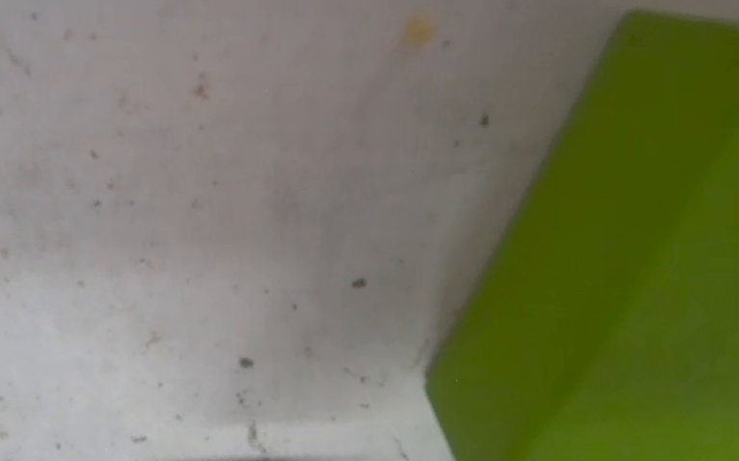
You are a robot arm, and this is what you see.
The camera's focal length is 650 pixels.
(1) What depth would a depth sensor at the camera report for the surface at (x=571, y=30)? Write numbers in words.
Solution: ninety-nine millimetres
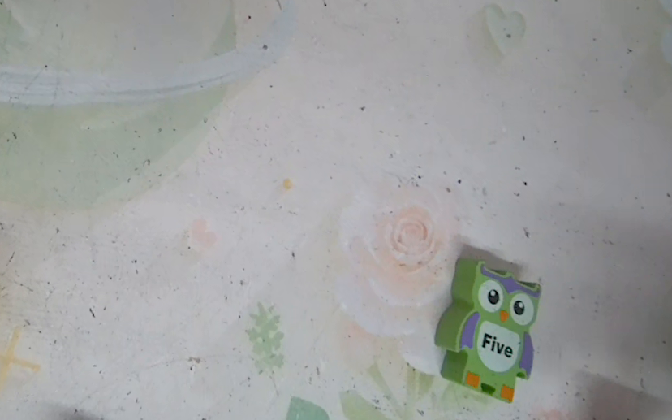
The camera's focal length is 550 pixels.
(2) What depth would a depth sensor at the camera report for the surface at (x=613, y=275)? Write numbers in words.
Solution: four hundred forty-eight millimetres
